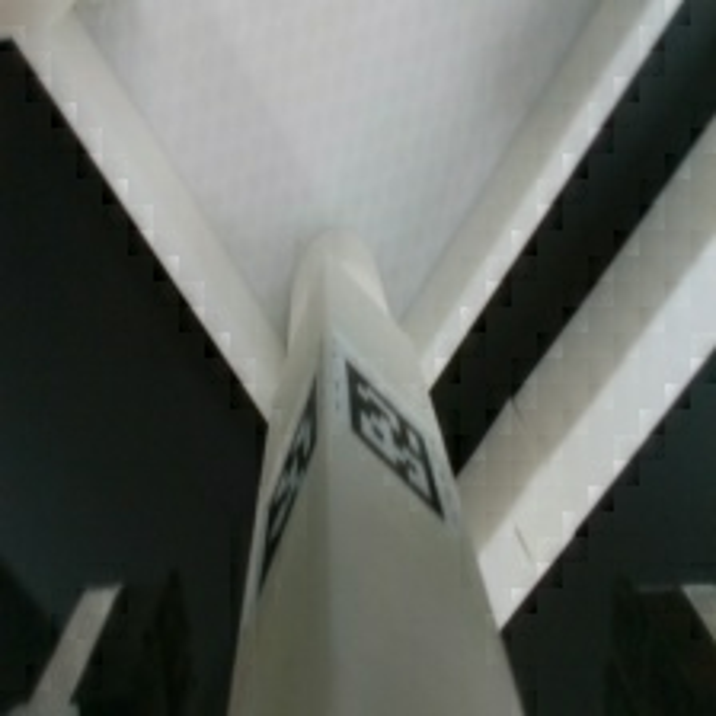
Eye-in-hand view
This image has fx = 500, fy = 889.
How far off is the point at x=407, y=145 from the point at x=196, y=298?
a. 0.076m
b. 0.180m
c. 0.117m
a. 0.076m
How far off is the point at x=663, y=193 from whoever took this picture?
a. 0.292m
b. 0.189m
b. 0.189m
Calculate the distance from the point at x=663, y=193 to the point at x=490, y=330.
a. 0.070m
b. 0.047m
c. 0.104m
a. 0.070m
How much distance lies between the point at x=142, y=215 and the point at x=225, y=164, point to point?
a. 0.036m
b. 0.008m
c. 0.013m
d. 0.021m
a. 0.036m
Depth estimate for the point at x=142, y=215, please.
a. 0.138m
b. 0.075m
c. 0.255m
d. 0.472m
a. 0.138m
